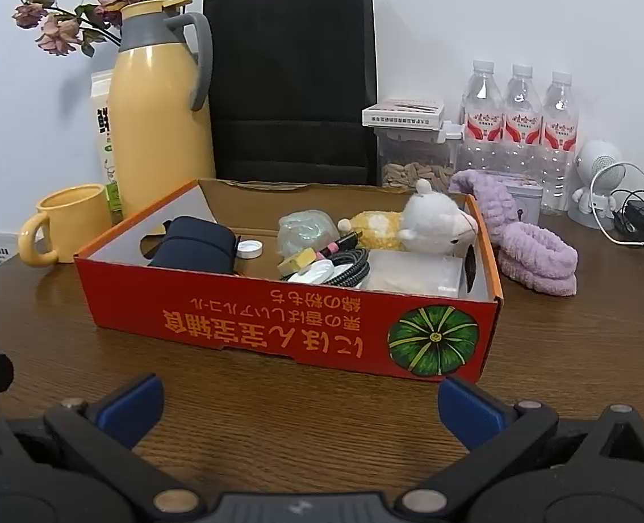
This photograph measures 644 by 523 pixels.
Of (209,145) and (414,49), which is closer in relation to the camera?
(209,145)

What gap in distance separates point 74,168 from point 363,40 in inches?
28.71

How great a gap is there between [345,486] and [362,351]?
0.097 m

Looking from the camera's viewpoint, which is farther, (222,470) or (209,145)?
(209,145)

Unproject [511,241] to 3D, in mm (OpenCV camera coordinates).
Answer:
(197, -22, 408)

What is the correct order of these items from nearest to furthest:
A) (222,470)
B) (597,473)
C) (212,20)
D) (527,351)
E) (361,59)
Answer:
(597,473) → (222,470) → (527,351) → (361,59) → (212,20)

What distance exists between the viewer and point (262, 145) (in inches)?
24.06

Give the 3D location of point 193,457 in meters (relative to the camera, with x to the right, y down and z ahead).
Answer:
(-0.075, 0.115, 0.222)

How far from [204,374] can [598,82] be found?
27.28 inches

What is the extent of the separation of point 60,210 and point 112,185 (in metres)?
0.200

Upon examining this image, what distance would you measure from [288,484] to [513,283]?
0.311m

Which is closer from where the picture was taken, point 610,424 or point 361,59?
point 610,424

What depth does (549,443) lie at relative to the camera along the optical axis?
7.6cm

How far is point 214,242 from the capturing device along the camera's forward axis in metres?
0.377

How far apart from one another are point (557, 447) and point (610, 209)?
0.659 m

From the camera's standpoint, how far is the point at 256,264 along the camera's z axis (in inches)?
17.02

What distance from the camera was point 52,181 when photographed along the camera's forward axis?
2.907ft

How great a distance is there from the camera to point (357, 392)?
27.5 cm

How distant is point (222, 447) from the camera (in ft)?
0.756

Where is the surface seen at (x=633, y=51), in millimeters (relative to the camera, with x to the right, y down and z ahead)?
(511, -347, 484)

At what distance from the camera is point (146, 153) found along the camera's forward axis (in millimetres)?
487

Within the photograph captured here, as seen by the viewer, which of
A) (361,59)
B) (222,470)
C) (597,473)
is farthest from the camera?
(361,59)

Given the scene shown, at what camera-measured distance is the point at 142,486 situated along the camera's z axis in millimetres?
56
